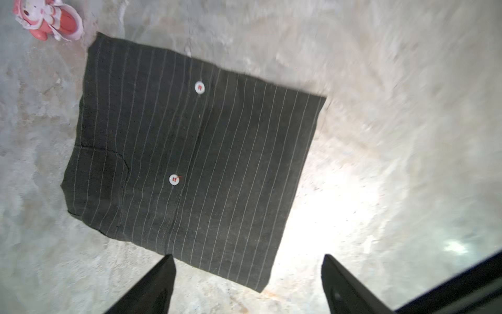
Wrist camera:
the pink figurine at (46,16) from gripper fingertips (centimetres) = 35
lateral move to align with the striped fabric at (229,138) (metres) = 0.02 to the left
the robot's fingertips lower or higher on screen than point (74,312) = higher
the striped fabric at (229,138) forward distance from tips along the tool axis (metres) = 0.14
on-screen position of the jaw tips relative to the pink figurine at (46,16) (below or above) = below
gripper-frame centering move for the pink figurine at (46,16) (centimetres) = 24 to the left / 14 up
